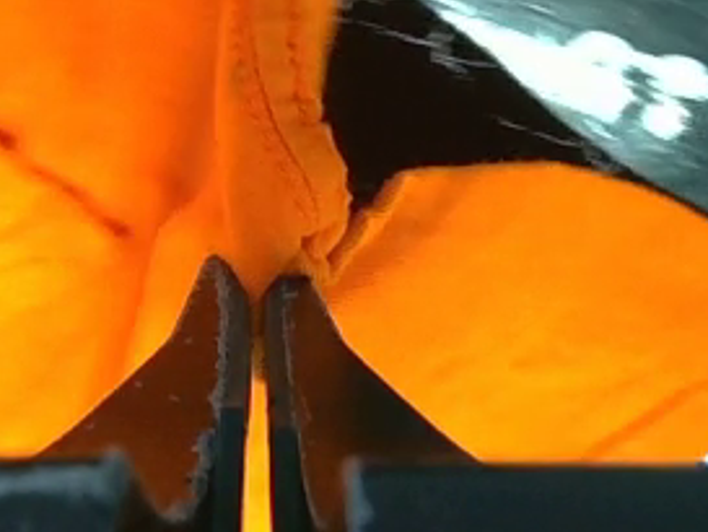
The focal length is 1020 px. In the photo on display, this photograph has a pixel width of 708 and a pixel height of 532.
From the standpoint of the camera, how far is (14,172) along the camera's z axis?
0.675 feet

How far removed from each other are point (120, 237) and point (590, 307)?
10.0 centimetres

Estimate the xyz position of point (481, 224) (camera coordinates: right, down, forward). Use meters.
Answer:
(0.025, -0.009, 0.209)

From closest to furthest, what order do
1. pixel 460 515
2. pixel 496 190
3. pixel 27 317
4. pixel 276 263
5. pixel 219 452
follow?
pixel 460 515, pixel 219 452, pixel 276 263, pixel 496 190, pixel 27 317

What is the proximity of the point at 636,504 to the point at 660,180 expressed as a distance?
0.587 ft

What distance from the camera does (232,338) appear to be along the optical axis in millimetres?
113

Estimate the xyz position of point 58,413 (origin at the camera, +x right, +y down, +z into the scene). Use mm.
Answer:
(-72, 36, 247)

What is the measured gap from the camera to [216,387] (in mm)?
98

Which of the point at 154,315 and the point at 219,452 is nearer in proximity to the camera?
the point at 219,452

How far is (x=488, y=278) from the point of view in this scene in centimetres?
21.5

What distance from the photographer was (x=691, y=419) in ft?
0.79

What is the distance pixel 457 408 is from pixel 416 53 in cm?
8.5

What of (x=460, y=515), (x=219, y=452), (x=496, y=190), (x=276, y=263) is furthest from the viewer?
(x=496, y=190)

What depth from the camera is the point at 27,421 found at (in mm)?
250

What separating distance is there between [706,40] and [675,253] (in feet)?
0.16

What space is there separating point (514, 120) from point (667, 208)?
3.8cm

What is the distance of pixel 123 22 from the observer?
0.18 metres

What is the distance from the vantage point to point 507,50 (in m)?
0.19

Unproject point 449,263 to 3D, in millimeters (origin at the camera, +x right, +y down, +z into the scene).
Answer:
(19, -1, 212)

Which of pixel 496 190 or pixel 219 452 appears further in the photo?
pixel 496 190

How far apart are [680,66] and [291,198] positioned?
76 millimetres

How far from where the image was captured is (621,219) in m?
0.21

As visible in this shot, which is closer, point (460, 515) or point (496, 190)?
point (460, 515)
